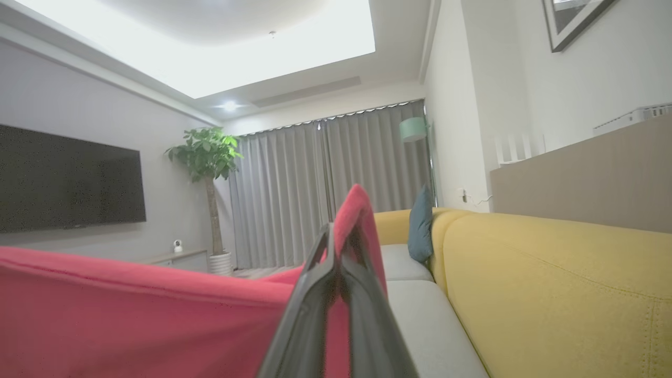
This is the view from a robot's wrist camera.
the point at column 141, row 144 ↔ the point at column 404, row 84 distance (feet): 10.5
nearest pick (the blue cushion, the point at column 196, row 158): blue cushion
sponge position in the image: Not in this picture.
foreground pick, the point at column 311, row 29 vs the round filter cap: Not in this picture.
the point at column 328, row 127 / the point at column 128, row 192 distance (feet): 8.1
